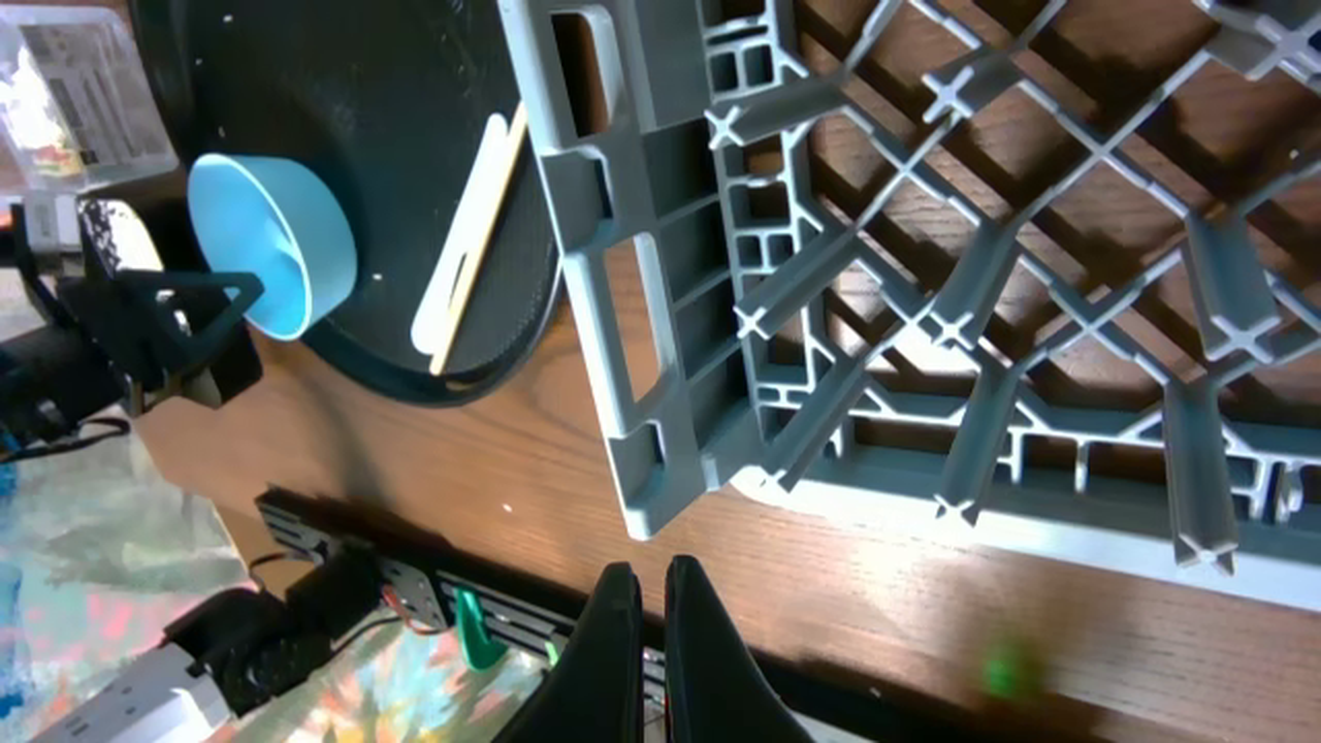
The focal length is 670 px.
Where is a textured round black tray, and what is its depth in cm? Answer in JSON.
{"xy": [351, 85], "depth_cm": 36.8}
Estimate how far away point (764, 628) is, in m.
0.384
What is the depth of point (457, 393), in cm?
42.0
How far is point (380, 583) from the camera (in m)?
0.585
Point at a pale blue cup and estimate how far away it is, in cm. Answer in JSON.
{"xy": [236, 203], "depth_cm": 44.4}
